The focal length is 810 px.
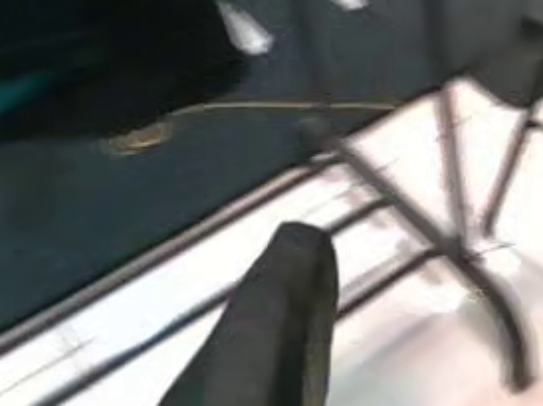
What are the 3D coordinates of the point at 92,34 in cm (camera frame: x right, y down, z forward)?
(-10.1, -9.8, 48.8)

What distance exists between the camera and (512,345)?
0.851m

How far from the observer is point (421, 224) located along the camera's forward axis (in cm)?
92.0

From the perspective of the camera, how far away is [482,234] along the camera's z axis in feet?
3.432

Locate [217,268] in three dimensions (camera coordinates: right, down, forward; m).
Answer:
(-0.068, 0.088, 1.130)

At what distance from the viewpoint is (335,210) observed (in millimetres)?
1144

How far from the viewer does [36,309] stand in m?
1.149

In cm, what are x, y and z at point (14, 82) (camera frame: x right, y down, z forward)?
(-14.4, -7.0, 49.0)

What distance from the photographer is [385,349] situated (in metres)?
0.973

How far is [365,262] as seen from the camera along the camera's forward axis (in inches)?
42.23

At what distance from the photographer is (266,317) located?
0.275ft

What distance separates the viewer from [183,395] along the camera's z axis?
8.0 cm
